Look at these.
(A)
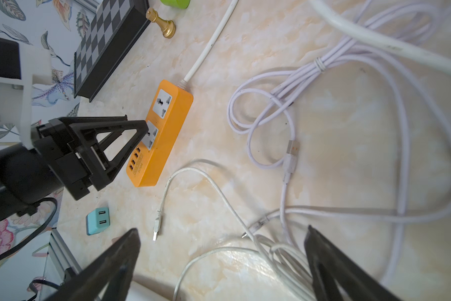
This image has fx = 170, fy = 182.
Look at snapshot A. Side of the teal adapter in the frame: left.
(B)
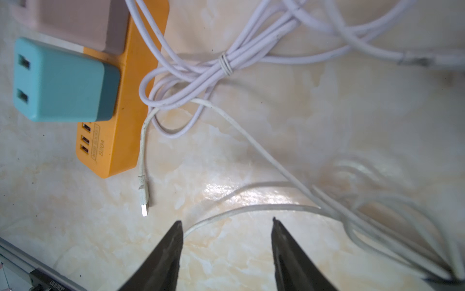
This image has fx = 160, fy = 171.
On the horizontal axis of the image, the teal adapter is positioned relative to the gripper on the left.
